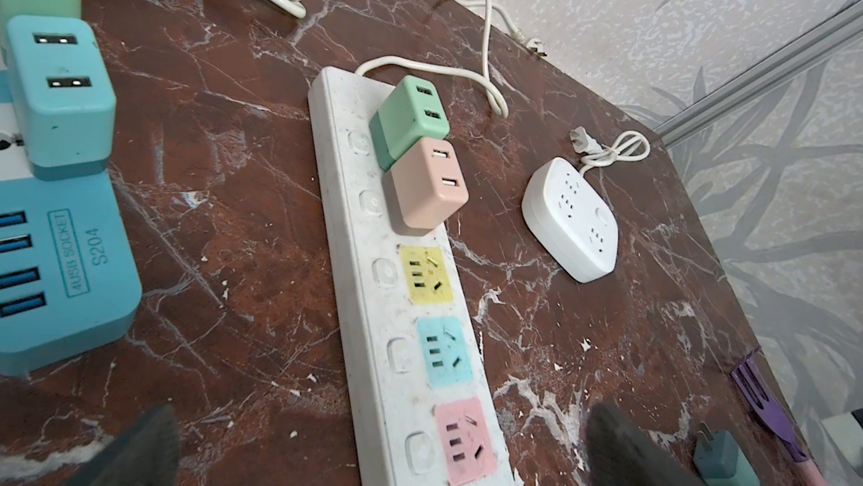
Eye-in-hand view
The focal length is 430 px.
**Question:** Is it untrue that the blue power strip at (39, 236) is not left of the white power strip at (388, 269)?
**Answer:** yes

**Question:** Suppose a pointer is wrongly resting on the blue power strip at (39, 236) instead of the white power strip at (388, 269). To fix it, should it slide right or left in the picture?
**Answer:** right

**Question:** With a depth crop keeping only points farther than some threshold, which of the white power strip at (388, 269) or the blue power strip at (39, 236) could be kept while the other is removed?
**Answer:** the white power strip

